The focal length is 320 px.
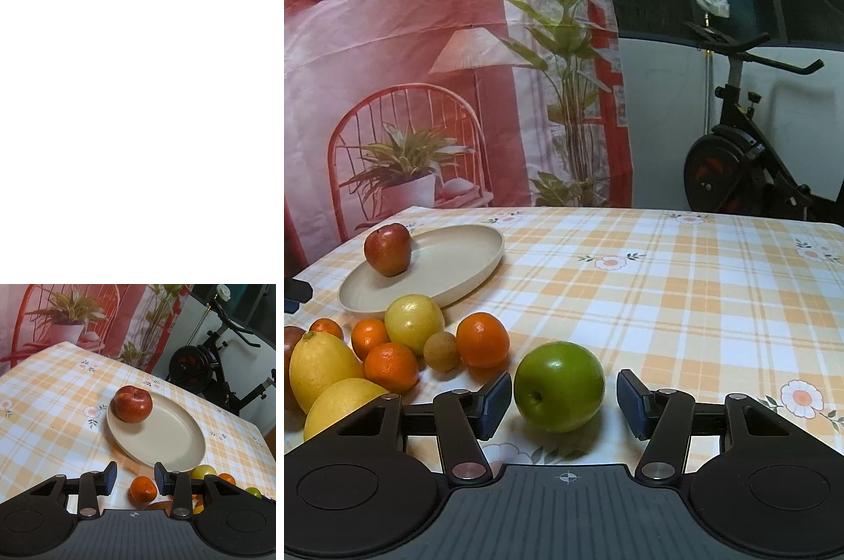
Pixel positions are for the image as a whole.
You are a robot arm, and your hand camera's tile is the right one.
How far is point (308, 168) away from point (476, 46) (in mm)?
510

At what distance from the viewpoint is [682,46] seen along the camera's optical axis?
1.193 meters

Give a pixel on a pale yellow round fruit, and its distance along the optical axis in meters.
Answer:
[414,318], 0.209 meters

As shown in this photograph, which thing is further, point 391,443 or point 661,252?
point 661,252

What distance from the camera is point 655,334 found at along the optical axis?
0.708 ft

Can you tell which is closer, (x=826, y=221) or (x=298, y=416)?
(x=298, y=416)

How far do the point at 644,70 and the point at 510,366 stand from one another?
1508 mm

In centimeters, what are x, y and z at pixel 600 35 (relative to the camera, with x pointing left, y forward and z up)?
(-11.4, 79.4, 77.5)

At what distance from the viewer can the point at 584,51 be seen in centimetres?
79.8

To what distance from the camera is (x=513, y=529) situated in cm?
4.0

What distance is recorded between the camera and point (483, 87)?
707 millimetres

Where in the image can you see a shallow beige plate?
[475,267]

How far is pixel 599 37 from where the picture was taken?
2.611ft

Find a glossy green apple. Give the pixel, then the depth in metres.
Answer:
(559,387), 0.120 metres

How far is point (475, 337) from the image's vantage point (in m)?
0.194

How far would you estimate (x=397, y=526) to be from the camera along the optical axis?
3.5cm

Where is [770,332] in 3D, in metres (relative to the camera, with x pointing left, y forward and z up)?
(-0.150, 0.196, -0.036)

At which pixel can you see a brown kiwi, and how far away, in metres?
[442, 351], 0.199 metres

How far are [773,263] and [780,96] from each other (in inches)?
50.05

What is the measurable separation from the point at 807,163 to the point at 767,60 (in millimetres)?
460

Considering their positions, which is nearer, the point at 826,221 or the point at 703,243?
the point at 703,243
